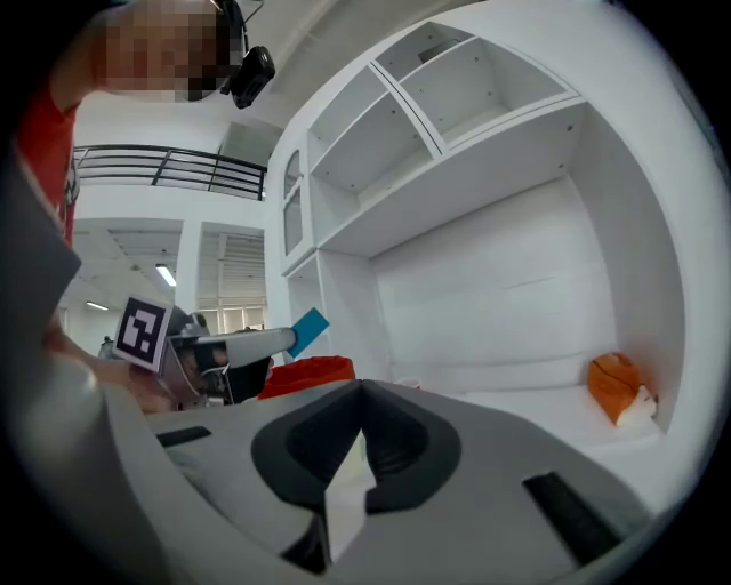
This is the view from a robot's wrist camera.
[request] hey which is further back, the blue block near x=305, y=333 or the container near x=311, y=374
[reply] The container is the more distant one.
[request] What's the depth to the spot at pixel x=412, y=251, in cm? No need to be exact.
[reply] Around 52cm.
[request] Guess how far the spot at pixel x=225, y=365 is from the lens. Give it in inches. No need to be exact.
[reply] The depth is 5in.
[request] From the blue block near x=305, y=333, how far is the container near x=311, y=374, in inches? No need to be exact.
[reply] About 8in.
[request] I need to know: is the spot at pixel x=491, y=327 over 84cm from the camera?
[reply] no
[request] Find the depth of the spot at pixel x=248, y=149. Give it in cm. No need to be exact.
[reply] I'd estimate 204cm.
